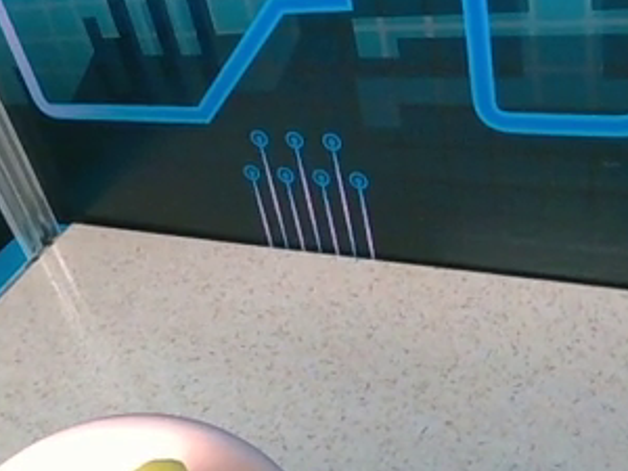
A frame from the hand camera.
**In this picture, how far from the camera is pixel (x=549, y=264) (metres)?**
The depth is 0.705 m.

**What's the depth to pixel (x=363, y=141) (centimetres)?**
70.6 cm from the camera.

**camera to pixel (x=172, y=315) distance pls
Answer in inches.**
That's 30.4 in.

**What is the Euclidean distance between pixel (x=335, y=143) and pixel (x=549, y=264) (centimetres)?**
Just about 20.7 cm.

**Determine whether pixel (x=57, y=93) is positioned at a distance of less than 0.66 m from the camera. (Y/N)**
N

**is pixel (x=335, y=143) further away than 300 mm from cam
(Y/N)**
Y

